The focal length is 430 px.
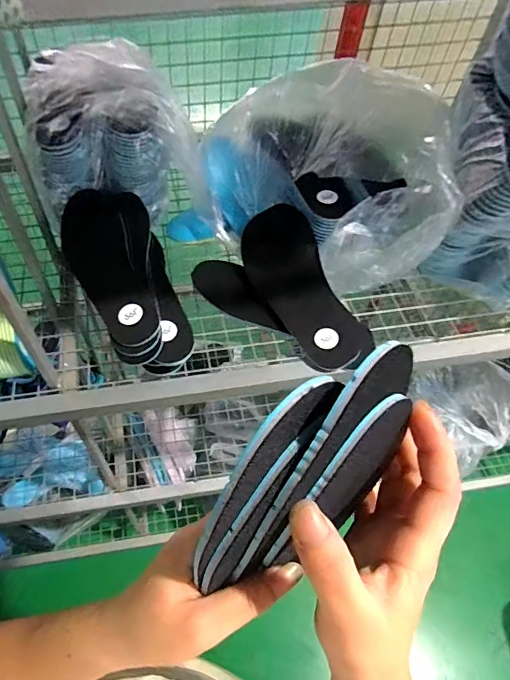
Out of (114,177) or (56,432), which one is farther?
(56,432)

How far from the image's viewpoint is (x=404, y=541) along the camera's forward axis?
19.0 cm

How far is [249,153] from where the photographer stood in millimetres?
615

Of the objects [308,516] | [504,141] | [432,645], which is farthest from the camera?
[432,645]

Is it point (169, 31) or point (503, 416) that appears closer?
point (169, 31)

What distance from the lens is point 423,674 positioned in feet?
3.64

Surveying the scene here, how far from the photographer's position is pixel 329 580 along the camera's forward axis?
0.525 ft

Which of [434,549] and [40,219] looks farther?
[40,219]

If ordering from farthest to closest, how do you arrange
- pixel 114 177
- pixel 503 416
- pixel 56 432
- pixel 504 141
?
pixel 56 432 → pixel 503 416 → pixel 114 177 → pixel 504 141

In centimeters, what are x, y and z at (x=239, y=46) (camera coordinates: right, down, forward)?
(-3.3, -45.8, 76.5)

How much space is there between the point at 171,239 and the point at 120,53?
0.23m

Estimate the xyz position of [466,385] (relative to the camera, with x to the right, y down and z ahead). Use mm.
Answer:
(372, 90, 809)

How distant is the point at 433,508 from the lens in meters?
0.19

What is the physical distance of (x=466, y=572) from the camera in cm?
141.3

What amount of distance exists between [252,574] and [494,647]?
1.35m

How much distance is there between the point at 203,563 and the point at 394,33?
0.89 m

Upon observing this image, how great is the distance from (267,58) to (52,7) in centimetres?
65.8

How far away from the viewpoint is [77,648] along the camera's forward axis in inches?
8.05

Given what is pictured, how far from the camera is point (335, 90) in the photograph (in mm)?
580

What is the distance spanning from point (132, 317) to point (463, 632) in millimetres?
1292

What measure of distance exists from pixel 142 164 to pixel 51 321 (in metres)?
0.23

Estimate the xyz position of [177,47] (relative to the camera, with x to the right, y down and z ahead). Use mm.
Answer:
(-128, -447, 736)

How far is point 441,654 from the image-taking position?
1.13m
